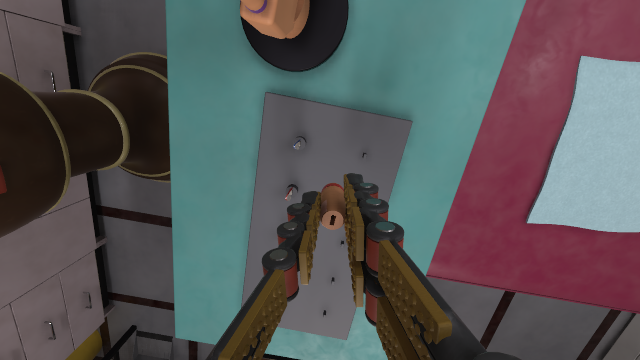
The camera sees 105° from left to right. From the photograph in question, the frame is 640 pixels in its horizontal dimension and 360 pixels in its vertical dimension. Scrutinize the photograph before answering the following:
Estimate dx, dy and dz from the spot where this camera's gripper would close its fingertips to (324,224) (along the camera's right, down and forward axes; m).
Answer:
(-0.005, 0.008, 0.004)

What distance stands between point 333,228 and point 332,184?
0.048 metres

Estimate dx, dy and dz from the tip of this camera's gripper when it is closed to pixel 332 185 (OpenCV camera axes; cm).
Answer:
(0.2, -1.8, 4.1)

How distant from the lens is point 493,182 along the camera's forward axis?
0.477 metres

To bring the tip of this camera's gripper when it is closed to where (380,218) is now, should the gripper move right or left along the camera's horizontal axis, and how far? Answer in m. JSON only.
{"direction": "right", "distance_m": 0.019}

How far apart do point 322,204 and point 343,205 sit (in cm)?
1.5

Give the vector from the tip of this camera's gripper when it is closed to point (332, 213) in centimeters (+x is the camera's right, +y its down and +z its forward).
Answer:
(0.0, 0.0, 0.2)

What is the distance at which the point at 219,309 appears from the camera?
478 mm

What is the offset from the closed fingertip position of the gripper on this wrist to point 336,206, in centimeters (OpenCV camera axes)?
(0.3, -0.4, 0.5)

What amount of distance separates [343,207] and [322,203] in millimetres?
16

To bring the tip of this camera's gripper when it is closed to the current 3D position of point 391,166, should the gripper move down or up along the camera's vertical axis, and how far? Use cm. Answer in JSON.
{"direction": "up", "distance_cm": 4.3}

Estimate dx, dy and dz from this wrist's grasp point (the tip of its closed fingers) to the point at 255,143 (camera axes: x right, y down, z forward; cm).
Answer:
(-10.6, -7.8, 20.6)

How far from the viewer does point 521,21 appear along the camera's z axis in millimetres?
395

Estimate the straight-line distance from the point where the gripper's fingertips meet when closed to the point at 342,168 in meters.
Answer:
0.208

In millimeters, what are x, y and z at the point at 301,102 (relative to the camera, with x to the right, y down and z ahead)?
(-26, -108, 343)

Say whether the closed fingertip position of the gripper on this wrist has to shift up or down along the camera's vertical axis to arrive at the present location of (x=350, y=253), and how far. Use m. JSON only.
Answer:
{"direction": "down", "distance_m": 0.019}

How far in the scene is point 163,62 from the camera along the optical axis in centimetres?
95.1

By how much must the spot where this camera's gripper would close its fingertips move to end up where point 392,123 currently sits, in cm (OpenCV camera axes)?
(9.3, -10.2, 17.8)

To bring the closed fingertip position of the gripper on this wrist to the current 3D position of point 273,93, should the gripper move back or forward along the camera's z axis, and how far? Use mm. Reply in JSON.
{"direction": "forward", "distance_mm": 175}

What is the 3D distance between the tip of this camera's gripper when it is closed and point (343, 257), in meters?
0.275
